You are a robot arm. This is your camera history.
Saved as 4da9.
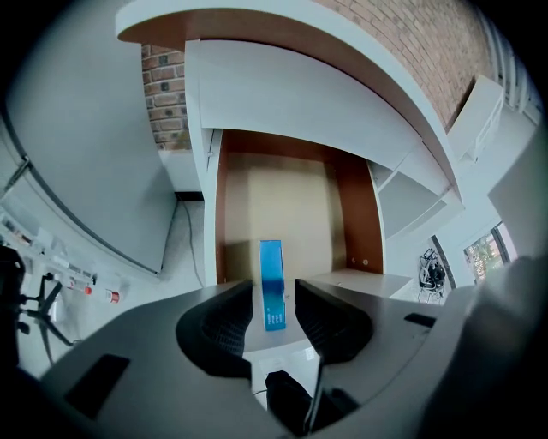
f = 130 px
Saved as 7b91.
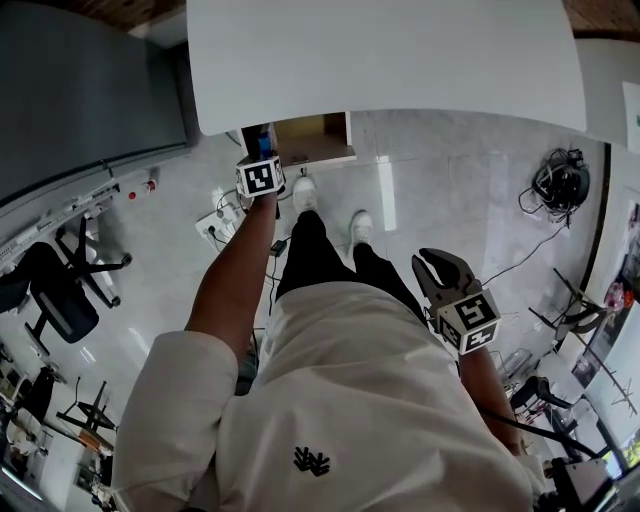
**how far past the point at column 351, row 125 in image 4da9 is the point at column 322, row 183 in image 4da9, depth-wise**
216 millimetres.

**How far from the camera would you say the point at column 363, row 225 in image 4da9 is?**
260 millimetres.

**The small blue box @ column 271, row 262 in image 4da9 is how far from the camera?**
119 millimetres.

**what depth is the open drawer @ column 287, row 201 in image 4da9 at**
293 millimetres.

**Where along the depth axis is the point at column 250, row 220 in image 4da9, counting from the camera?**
266 millimetres.

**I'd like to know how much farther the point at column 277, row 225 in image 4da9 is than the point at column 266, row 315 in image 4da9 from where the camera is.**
163 millimetres.

